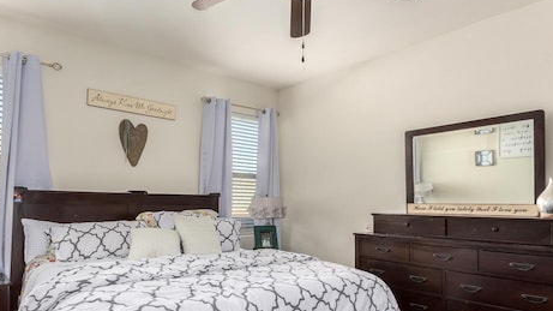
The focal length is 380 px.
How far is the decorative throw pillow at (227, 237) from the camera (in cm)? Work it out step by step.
Edges: (227, 217), (227, 252)
Actual span: about 29.7 cm
Span in the image = 252 - 217 = 35 px
Depth = focal length * actual span / span in the image = 380 * 29.7 / 35 = 322.5 cm
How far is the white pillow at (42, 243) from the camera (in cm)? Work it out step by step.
Edges: (27, 218), (27, 263)
Actual span: about 32.7 cm
Span in the image = 263 - 218 = 45 px
Depth = focal length * actual span / span in the image = 380 * 32.7 / 45 = 276.1 cm
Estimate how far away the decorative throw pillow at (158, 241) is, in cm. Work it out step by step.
Edges: (129, 244), (180, 244)
Actual span: about 36.8 cm
Span in the image = 180 - 129 = 51 px
Depth = focal length * actual span / span in the image = 380 * 36.8 / 51 = 274.2 cm
